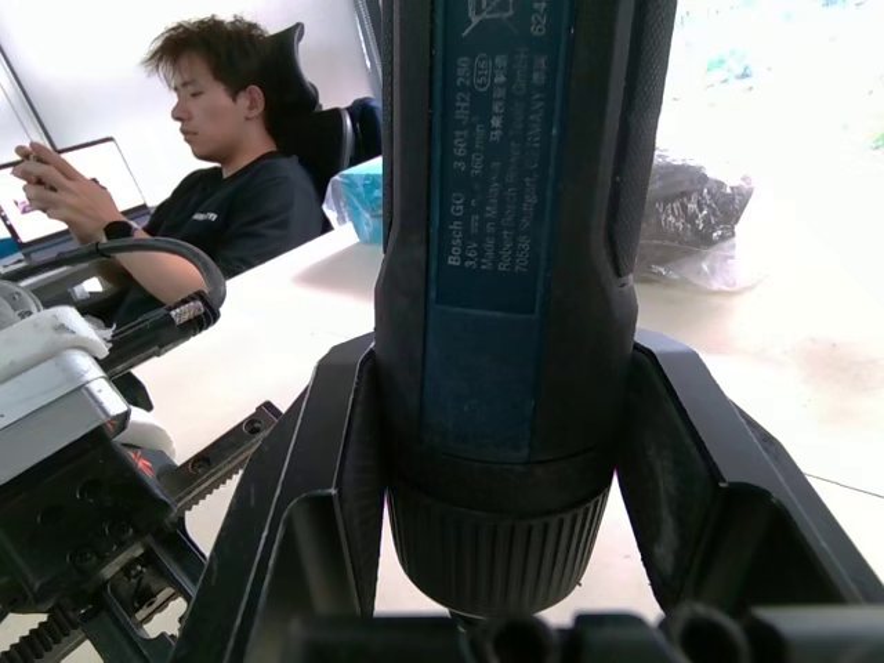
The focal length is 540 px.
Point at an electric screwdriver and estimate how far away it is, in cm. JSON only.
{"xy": [522, 104], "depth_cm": 5.9}
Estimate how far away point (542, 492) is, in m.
0.074
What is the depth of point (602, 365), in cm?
6.9
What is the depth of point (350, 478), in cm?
6.3
